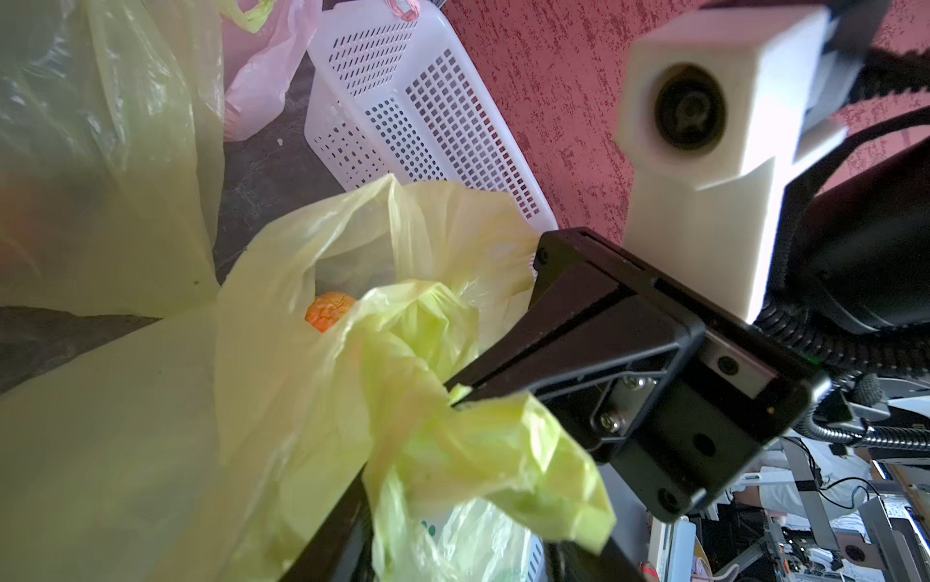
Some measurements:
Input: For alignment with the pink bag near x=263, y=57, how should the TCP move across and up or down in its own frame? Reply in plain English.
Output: Move the gripper 13.1 cm to the left and 11.8 cm up.
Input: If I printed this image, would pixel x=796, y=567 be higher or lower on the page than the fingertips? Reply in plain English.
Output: Pixel x=796, y=567 is lower in the image.
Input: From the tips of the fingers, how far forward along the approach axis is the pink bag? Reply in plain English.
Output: Approximately 19.4 cm.
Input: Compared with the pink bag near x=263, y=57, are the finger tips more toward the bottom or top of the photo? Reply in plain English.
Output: The finger tips are nearer the bottom of the photo than the pink bag near x=263, y=57.
